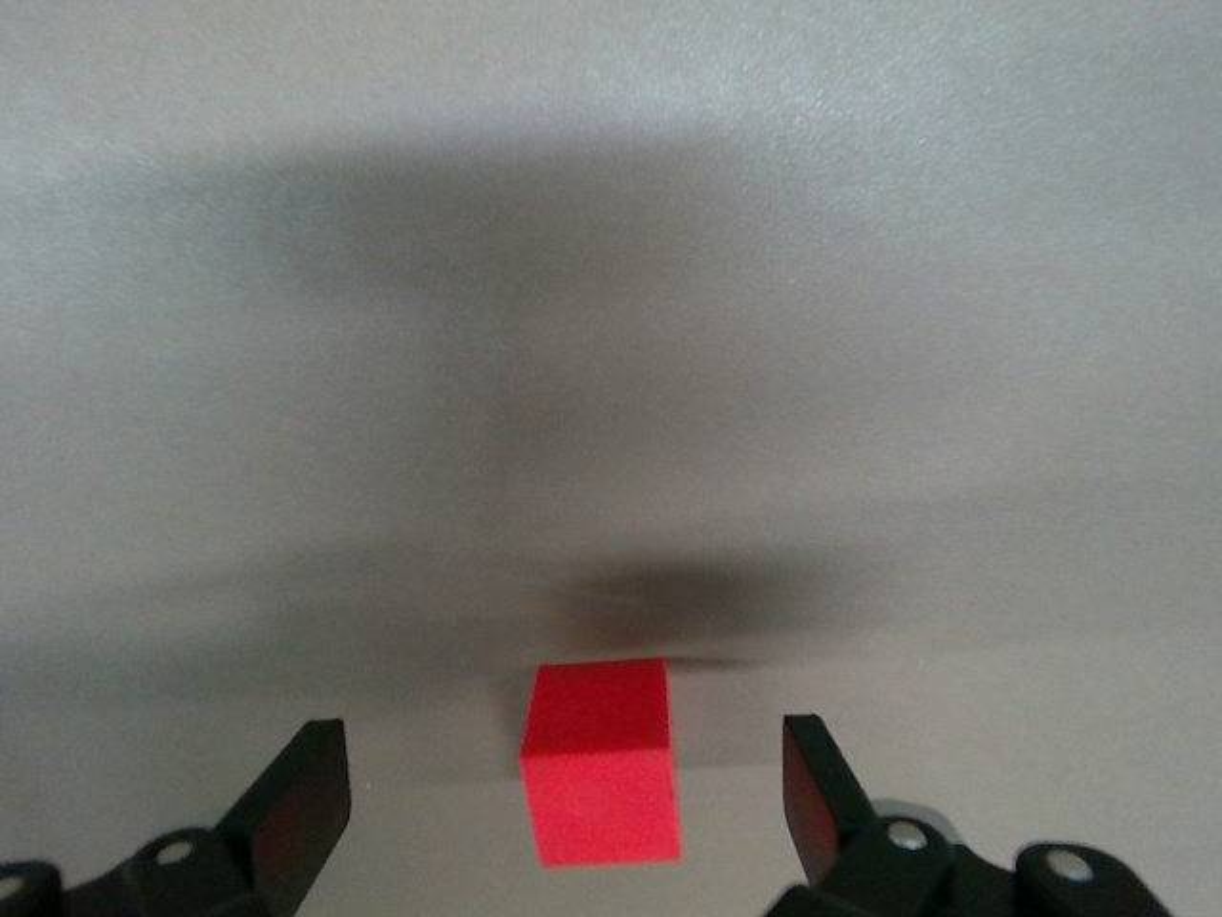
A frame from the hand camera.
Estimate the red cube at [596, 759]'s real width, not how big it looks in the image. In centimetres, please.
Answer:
Probably around 3.5 cm.
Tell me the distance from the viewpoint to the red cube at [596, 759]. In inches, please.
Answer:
It's roughly 6.6 in from the lens.
